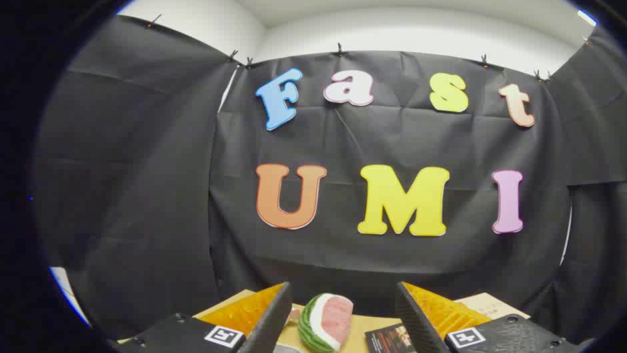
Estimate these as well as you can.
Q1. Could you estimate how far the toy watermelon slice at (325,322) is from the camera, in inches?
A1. Its depth is about 17.9 in.

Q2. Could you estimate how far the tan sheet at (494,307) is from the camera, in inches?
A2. Its depth is about 13.5 in.

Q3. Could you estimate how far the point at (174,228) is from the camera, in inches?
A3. Its depth is about 33.2 in.

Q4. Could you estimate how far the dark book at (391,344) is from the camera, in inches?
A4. Its depth is about 14.8 in.

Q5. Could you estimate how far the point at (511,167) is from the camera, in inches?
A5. Its depth is about 24.0 in.

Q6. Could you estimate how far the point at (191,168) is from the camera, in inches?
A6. Its depth is about 38.5 in.

